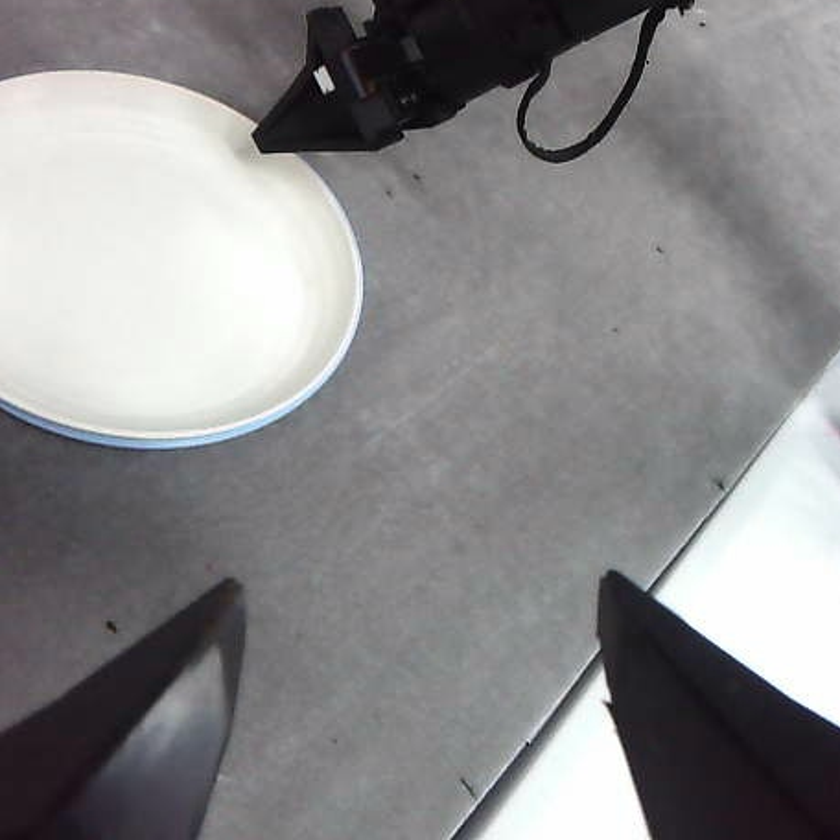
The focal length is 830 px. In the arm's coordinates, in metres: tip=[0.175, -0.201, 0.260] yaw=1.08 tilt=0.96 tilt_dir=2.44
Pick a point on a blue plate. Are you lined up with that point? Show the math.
Blue plate: at (63, 428)
Going straight down, the gripper lands at: (243, 807)
Error right in the image ≈ -0.093 m
Error up in the image ≈ 0.136 m
Image right, in the arm's axes = (cos(yaw), sin(yaw)) = (cos(1.08), sin(1.08)) = (0.471, 0.882)
Image up, in the arm's axes = (-sin(yaw), cos(yaw)) = (-0.882, 0.471)
Move = error right × image right + error up × image up = -0.093 × (0.471, 0.882) + 0.136 × (-0.882, 0.471) = (-0.164, -0.018) m
Target = tip + move = (0.175, -0.201) + (-0.164, -0.018) = (0.011, -0.219) m
Distance to move = √((-0.164)² + (-0.018)²) = 0.165 m
Lined up (within 0.02 m)? 0.165 ≥ 0.02, so no
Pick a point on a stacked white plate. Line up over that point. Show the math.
Stacked white plate: at (118, 253)
Going straight down, the gripper lands at: (243, 807)
Error right in the image ≈ -0.090 m
Error up in the image ≈ 0.233 m
Image right, in the arm's axes = (cos(yaw), sin(yaw)) = (cos(1.08), sin(1.08)) = (0.471, 0.882)
Image up, in the arm's axes = (-sin(yaw), cos(yaw)) = (-0.882, 0.471)
Move = error right × image right + error up × image up = -0.090 × (0.471, 0.882) + 0.233 × (-0.882, 0.471) = (-0.248, 0.030) m
Target = tip + move = (0.175, -0.201) + (-0.248, 0.030) = (-0.073, -0.171) m
Distance to move = √((-0.248)² + 0.030²) = 0.250 m
Lined up already (within 0.02 m)? 0.250 ≥ 0.02, so no
